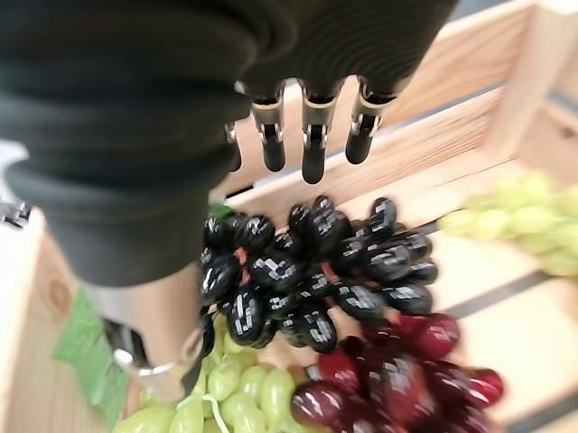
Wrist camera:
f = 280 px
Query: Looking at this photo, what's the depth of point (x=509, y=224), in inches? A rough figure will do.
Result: 9 inches
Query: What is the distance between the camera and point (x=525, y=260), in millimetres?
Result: 240 millimetres
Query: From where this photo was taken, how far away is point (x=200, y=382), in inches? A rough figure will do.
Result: 7 inches
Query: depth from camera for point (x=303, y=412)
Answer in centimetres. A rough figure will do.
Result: 16 centimetres
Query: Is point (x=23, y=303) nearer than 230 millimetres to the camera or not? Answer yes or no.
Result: yes
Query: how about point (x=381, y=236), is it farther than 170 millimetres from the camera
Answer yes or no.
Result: yes
